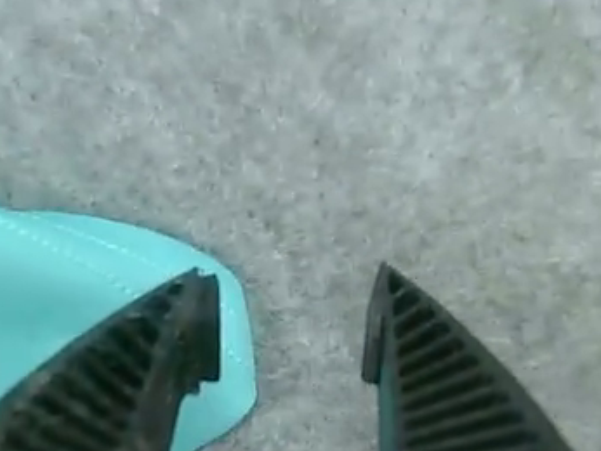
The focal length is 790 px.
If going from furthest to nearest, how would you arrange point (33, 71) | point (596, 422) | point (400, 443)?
point (596, 422), point (33, 71), point (400, 443)

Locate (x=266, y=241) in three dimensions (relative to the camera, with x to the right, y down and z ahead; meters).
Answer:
(-0.007, 0.004, 0.174)

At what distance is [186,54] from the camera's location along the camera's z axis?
0.17 meters

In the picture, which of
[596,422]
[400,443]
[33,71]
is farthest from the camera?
[596,422]

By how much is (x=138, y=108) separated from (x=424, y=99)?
0.06 m

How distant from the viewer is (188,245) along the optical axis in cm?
17.3

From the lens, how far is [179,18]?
163 mm

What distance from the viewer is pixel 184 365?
4.53 inches

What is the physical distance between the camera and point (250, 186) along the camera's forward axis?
0.562ft

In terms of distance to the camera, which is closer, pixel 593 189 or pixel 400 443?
pixel 400 443

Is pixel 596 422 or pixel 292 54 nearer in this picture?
pixel 292 54

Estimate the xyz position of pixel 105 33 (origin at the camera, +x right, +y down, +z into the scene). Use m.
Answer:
(-0.041, -0.040, 0.163)

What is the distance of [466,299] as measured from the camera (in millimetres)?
180

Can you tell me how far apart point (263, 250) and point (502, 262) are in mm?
53

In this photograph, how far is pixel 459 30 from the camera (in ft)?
0.55

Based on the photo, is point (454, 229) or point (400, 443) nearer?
point (400, 443)

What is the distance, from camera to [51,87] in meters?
0.16

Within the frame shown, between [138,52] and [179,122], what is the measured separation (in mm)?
17

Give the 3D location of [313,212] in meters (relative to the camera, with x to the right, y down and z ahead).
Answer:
(0.003, -0.003, 0.173)

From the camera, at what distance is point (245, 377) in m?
0.18

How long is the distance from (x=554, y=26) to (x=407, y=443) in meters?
0.11
